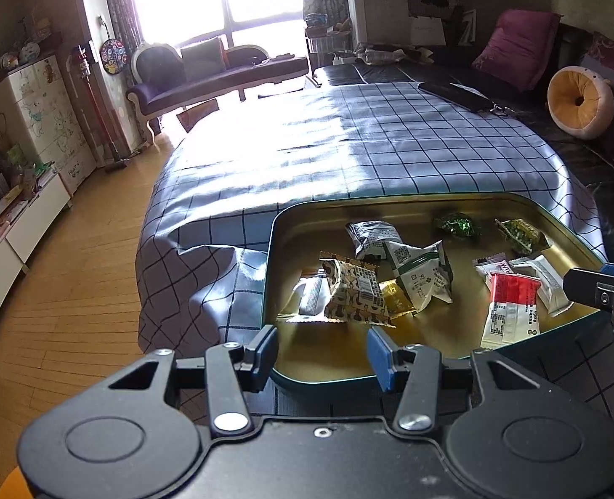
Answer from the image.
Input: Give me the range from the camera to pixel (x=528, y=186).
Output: I'd estimate 13.4 inches.
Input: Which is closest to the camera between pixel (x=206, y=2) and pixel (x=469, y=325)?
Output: Pixel (x=469, y=325) is closer to the camera.
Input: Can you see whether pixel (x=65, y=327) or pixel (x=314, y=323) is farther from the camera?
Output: I'd go with pixel (x=65, y=327).
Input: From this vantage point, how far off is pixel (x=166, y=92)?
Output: Close to 93.8 inches.
